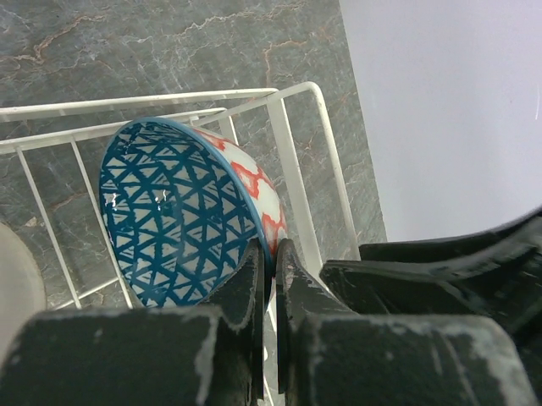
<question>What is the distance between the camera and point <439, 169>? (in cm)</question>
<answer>52.3 centimeters</answer>
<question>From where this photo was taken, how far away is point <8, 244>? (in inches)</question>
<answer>7.5 inches</answer>
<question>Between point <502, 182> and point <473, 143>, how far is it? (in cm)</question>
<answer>7.0 centimeters</answer>
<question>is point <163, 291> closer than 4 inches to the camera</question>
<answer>no</answer>
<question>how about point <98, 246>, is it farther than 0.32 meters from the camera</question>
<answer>no</answer>
